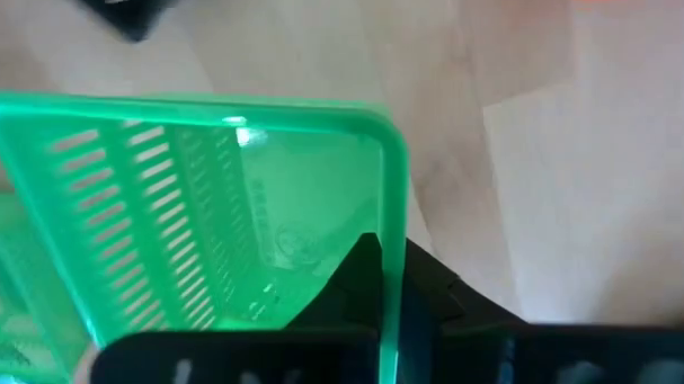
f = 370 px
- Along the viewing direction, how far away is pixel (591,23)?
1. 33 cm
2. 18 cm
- 2
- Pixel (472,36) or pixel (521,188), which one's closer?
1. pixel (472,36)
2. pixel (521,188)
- 1
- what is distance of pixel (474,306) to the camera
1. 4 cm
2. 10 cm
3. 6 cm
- 3
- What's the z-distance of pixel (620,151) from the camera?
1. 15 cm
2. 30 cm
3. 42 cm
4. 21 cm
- 4
